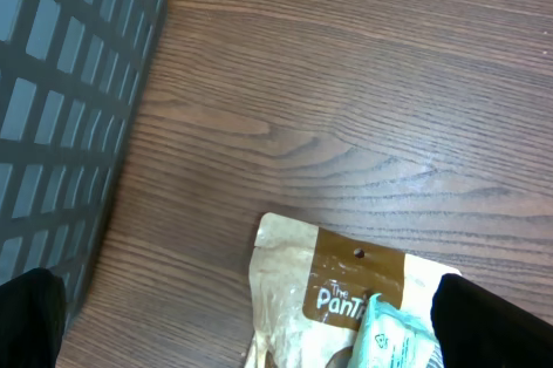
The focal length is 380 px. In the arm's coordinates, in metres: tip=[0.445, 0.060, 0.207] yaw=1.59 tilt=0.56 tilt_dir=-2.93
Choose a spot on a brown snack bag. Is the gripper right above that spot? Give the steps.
Brown snack bag: pixel (319, 270)
Where the gripper would land: (272, 227)
Error right in the picture ≈ 0.033 m
Error up in the picture ≈ -0.029 m
Picture right, in the arm's axes = (cos(yaw), sin(yaw)) = (cos(1.59), sin(1.59)) = (-0.019, 1.000)
Picture up, in the arm's axes = (-sin(yaw), cos(yaw)) = (-1.000, -0.019)
Move = error right × picture right + error up × picture up = 0.033 × (-0.019, 1.000) + (-0.029) × (-1.000, -0.019) = (0.028, 0.034) m
Goal = tip + move = (0.445, 0.060) + (0.028, 0.034) = (0.473, 0.094) m
Distance to move = √(0.028² + 0.034²) = 0.044 m
Lined up (within 0.02 m)? 0.044 ≥ 0.02, so no
